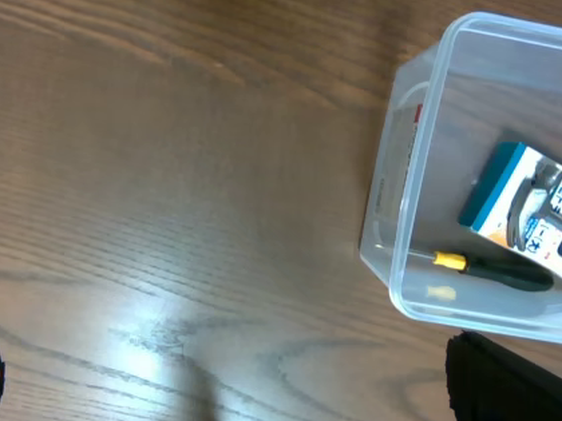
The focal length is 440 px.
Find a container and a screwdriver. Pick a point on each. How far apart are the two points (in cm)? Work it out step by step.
Container: pixel (549, 87), depth ≈ 34.9 cm
Screwdriver: pixel (519, 273), depth ≈ 35.6 cm
Offset in the image plane ≈ 15.3 cm
Depth offset = 35.6 − 34.9 = 0.7 cm
Distance = √(offset in the image plane² + depth offset²) = √(15.3² + 0.7²) = 15.3 cm
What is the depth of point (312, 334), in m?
0.363
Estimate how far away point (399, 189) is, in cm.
29.0
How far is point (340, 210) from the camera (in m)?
0.354
